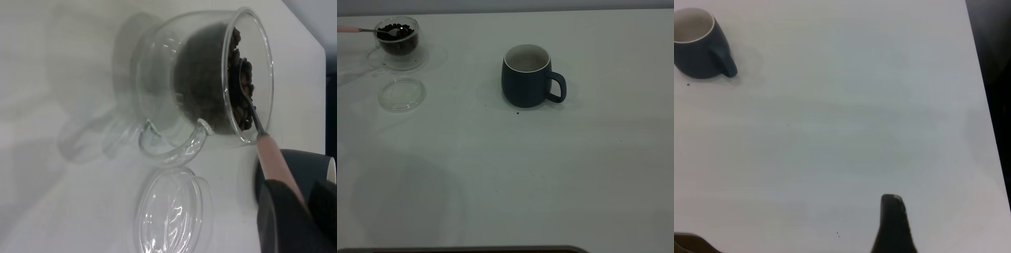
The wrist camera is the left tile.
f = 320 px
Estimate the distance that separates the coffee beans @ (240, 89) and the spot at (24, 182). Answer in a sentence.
Measured point to point, the coffee beans @ (240, 89) and the spot at (24, 182) are 0.146 m apart.

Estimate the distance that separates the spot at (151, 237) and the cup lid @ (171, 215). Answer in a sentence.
Measured point to point, the spot at (151, 237) and the cup lid @ (171, 215) are 0.029 m apart.

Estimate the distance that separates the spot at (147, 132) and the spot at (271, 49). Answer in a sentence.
Measured point to point, the spot at (147, 132) and the spot at (271, 49) are 0.349 m apart.

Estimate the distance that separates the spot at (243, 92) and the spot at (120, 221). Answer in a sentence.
Measured point to point, the spot at (243, 92) and the spot at (120, 221) are 0.125 m apart.

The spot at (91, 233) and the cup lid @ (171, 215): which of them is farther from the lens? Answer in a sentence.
Comparing the cup lid @ (171, 215) and the spot at (91, 233), the more distant object is the cup lid @ (171, 215).

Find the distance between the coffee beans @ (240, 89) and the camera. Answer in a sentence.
The coffee beans @ (240, 89) is at a depth of 0.224 m.

